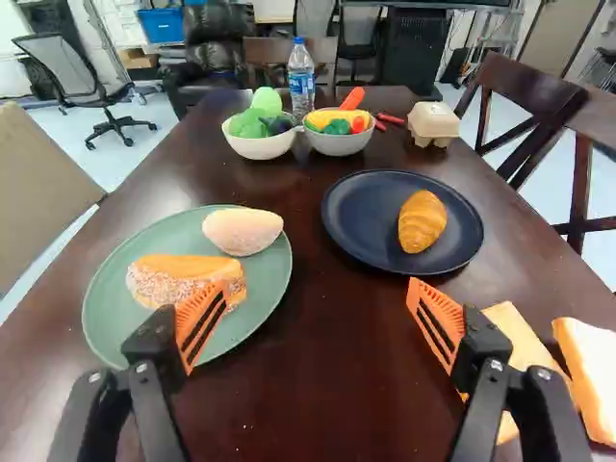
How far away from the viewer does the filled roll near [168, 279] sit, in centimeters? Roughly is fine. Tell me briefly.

The camera sees the filled roll near [168, 279] at a depth of 24 cm.

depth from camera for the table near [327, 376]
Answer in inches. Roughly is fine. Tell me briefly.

Along the camera's viewing axis, the table near [327, 376] is 9 in out.

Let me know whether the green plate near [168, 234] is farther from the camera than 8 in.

Yes.

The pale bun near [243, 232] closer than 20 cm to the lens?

No.

